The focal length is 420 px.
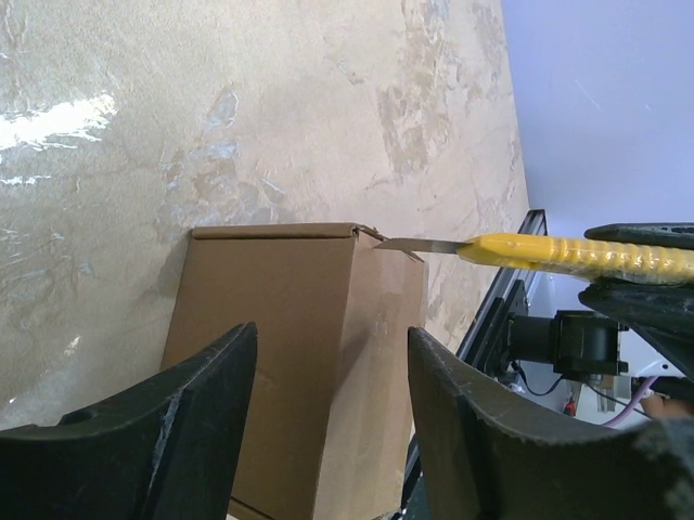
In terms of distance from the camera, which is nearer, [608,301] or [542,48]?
[608,301]

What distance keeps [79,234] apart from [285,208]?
11.8 centimetres

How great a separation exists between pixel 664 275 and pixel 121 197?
206 mm

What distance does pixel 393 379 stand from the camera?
174 mm

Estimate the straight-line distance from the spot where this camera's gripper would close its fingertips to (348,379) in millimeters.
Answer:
18

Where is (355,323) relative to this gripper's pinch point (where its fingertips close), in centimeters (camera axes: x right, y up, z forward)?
(0.9, 0.3, 0.5)

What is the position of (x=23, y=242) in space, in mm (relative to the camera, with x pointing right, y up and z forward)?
(-124, 8, 156)

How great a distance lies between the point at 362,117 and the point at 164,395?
285mm

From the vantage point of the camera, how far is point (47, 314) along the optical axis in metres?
0.163

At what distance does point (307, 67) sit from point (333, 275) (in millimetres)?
183

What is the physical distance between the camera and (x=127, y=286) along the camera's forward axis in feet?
0.613

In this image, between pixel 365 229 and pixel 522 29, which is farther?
pixel 522 29

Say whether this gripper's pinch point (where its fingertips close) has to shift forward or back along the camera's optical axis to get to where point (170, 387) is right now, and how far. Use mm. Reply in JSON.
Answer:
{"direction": "back", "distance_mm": 60}

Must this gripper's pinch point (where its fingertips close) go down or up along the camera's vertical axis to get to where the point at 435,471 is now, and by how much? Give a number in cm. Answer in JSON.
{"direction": "down", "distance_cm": 2.4}

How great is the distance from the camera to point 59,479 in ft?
0.160

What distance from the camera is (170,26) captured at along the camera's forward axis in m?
0.201

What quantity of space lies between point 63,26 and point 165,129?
0.052m

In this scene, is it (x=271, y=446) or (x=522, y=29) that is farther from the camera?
(x=522, y=29)

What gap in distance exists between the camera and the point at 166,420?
0.075 meters

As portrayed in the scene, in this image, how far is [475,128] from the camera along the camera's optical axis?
52.1 cm

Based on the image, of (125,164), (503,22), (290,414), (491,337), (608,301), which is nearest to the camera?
(608,301)

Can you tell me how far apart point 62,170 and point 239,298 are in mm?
86

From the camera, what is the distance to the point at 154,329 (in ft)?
0.649

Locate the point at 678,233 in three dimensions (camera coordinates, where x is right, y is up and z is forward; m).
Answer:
(0.099, 0.009, 0.128)

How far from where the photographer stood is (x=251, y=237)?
0.185 m

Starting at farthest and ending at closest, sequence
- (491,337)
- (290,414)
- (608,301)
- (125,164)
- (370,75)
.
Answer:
(491,337) > (370,75) > (125,164) > (290,414) > (608,301)

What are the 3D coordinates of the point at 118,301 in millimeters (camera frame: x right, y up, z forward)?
(-103, -17, 184)
